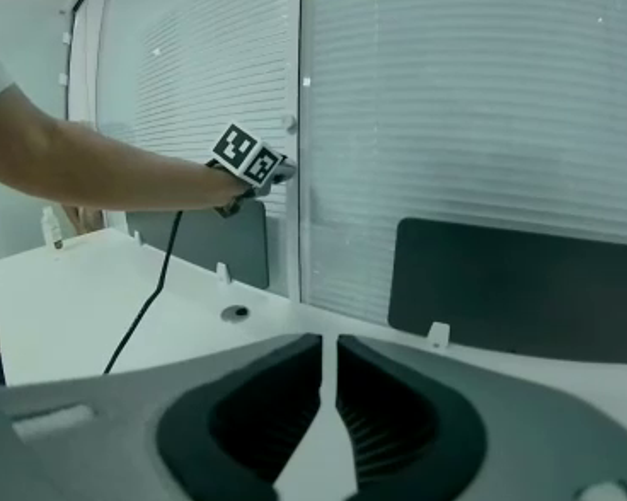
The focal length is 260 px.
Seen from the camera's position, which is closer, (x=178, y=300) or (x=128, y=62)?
(x=178, y=300)

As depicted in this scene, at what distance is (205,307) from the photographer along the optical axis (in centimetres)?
60.1

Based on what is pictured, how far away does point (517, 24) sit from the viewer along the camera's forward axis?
0.247 m

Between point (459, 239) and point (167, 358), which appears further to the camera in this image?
point (167, 358)

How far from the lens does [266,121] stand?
0.527 m

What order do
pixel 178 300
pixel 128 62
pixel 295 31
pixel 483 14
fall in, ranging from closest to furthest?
pixel 483 14 → pixel 295 31 → pixel 178 300 → pixel 128 62

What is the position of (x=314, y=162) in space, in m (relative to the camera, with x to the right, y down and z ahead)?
(0.001, -0.181, 0.509)

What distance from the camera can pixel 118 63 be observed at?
30.06 inches

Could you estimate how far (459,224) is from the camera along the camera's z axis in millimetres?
384

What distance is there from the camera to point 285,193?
55.7 centimetres

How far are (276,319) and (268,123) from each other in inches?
17.23

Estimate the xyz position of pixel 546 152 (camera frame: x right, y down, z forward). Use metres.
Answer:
(0.376, -0.144, 0.304)

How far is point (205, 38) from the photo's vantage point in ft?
1.741

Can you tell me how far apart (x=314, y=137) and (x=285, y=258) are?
0.286 m

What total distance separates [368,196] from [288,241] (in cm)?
21.3

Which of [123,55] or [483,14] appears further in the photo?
[123,55]

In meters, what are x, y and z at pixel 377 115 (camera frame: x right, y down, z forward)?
(0.117, -0.246, 0.419)

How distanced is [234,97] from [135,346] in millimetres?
600

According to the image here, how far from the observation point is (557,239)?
1.018 feet

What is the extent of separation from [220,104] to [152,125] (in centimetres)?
35.6

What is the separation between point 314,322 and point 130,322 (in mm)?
420

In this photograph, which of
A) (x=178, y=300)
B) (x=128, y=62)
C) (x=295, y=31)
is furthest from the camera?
(x=128, y=62)

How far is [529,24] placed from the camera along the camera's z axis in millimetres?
237
